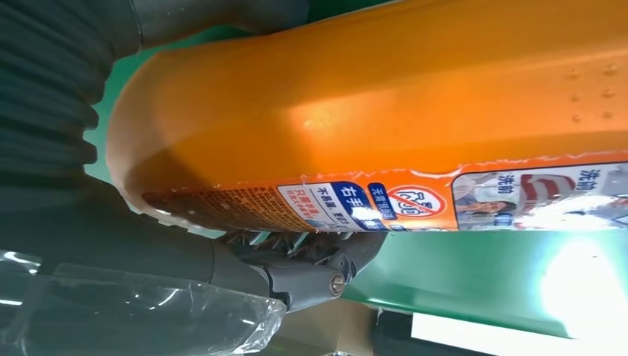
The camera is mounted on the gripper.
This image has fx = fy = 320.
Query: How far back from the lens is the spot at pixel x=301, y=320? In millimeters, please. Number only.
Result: 687
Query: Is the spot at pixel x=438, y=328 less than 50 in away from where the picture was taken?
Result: Yep
